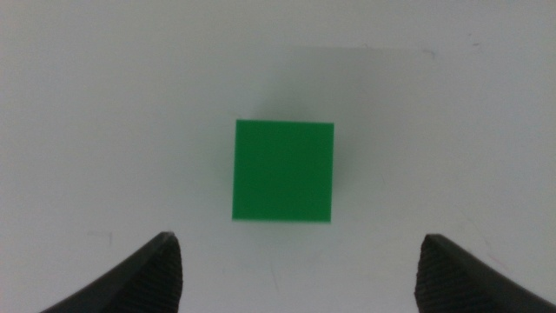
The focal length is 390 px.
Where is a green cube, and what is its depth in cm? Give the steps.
Location: (284, 170)
Edges: (281, 221), (284, 121)
Size in pixels = √((284 - 281)² + (221 - 121)²) = 100 px
Physical size ≈ 5.0 cm
Distance = focal length × physical size / size in pixels = 390 × 5.0 / 100 = 19.5 cm
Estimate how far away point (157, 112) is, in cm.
24.1
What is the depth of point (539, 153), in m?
0.25
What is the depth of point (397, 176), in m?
0.24
